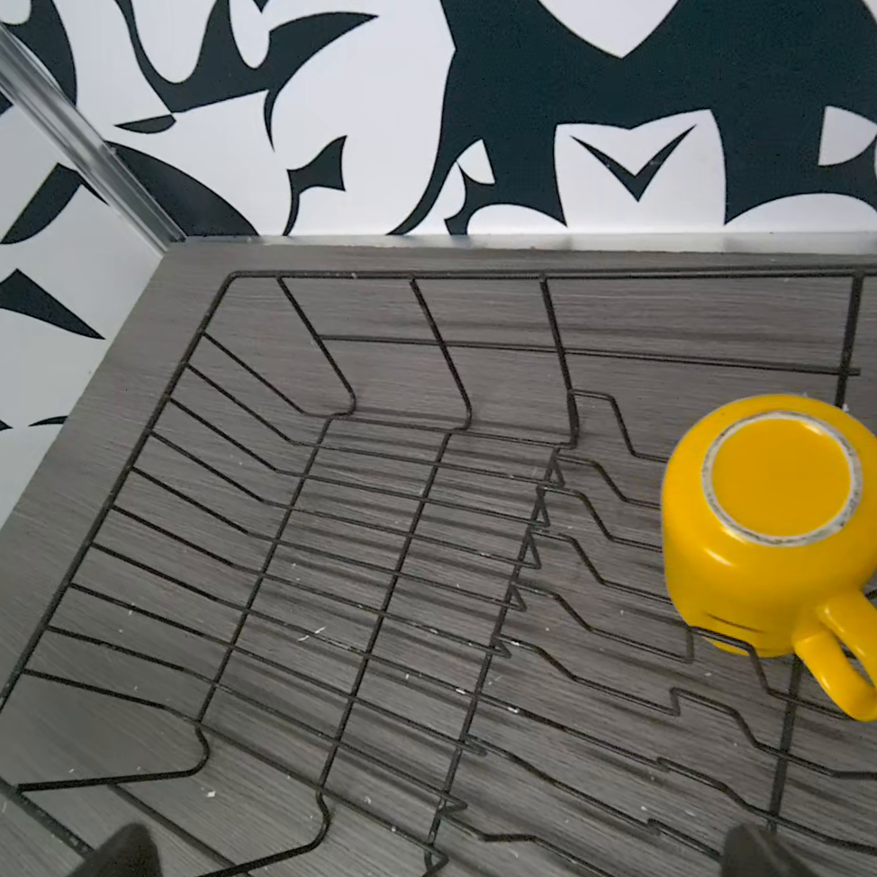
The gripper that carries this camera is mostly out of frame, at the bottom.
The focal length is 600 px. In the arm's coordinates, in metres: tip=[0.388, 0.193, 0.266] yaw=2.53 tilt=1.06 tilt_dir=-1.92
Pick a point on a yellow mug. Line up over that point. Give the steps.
Yellow mug: pixel (776, 522)
Where the gripper would land: (648, 872)
Error right in the picture ≈ 0.078 m
Error up in the picture ≈ 0.098 m
Picture right, in the arm's axes = (cos(yaw), sin(yaw)) = (cos(2.53), sin(2.53)) = (-0.819, 0.574)
Picture up, in the arm's axes = (-sin(yaw), cos(yaw)) = (-0.574, -0.819)
Move = error right * picture right + error up * picture up = 0.078 * (-0.819, 0.574) + 0.098 * (-0.574, -0.819) = (-0.120, -0.035) m
Goal = tip + move = (0.388, 0.193) + (-0.120, -0.035) = (0.268, 0.158) m
Length of the move = sqrt((-0.120)^2 + (-0.035)^2) = 0.125 m
Already lined up (within 0.02 m)? 0.125 >= 0.02, so no
